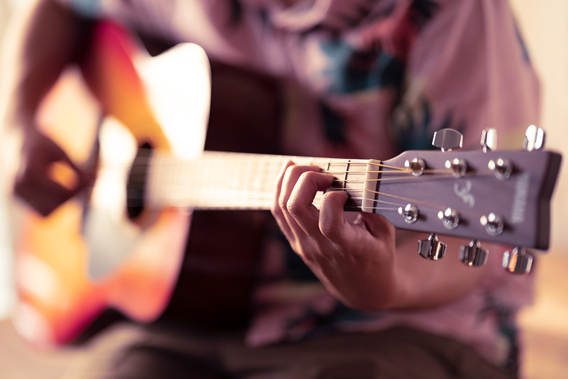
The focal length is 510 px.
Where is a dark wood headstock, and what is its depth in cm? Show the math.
Pixel: (473, 193)
Endpoints: (367, 195), (550, 199)
Apparent size = sqrt((550 - 367)^2 + (199 - 195)^2) = 183 px
Physical size ≈ 13.5 cm
Depth = focal length * physical size / apparent size = 510 * 13.5 / 183 = 37.6 cm
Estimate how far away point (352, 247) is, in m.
0.43
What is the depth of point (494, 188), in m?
0.37
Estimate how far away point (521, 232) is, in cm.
35.2
